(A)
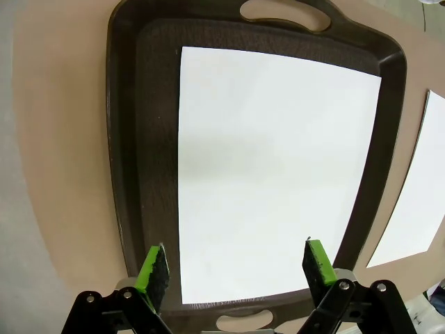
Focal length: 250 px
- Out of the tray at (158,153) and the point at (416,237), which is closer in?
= tray at (158,153)
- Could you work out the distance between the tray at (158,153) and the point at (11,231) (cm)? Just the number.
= 22.2
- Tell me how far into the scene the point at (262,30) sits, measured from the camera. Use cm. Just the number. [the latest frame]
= 19.1
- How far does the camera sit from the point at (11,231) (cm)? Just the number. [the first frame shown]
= 22.5
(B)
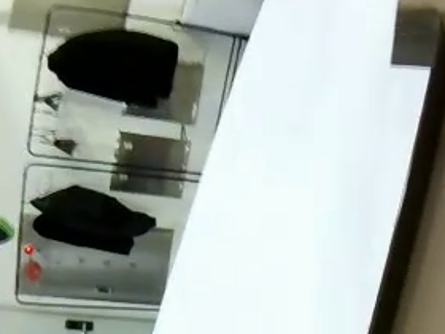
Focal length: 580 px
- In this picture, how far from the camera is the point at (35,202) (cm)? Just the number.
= 393.5
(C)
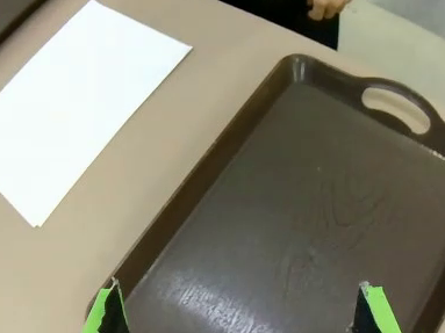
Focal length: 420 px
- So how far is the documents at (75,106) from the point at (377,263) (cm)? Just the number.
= 40.9
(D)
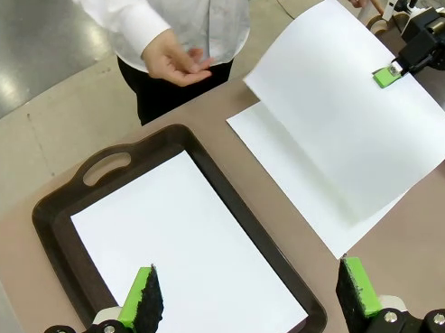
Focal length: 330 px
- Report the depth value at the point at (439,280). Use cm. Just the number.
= 46.3
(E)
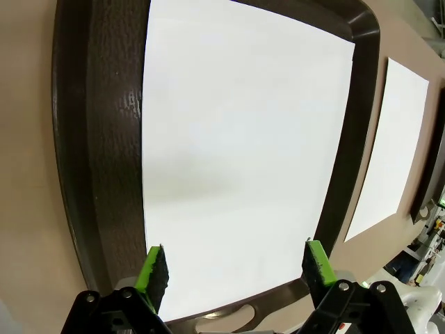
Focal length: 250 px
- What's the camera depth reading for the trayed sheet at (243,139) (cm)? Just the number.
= 20.5
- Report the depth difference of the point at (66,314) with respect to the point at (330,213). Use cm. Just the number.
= -10.5
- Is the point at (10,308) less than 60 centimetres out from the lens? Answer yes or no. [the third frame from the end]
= yes
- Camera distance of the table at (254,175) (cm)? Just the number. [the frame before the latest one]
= 52.0
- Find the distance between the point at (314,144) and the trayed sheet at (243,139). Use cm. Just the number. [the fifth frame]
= 8.9
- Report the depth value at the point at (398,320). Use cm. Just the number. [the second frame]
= 43.1
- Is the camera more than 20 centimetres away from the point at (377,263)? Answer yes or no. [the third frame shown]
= yes
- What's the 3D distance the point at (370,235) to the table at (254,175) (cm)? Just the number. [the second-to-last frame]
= 21.7
